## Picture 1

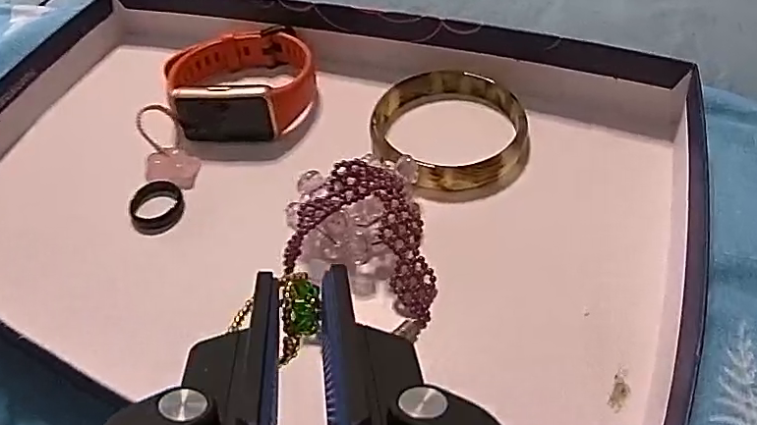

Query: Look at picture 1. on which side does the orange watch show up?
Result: left
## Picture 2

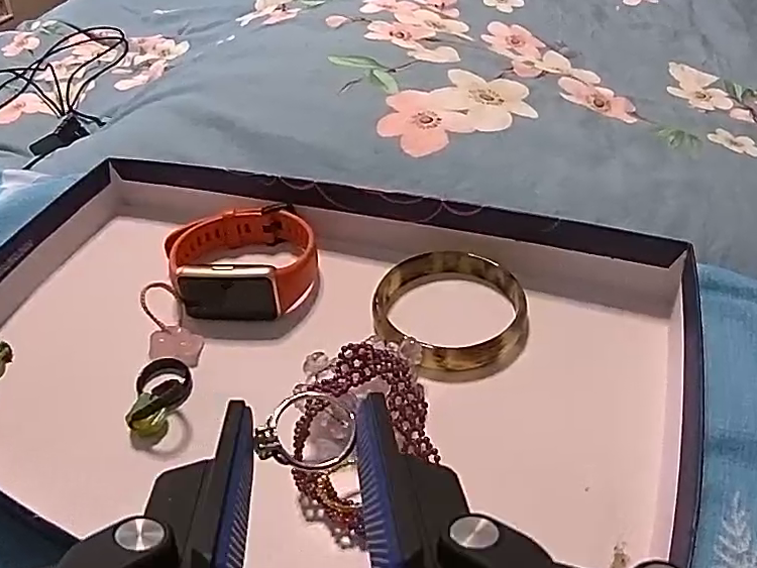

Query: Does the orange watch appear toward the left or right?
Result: left
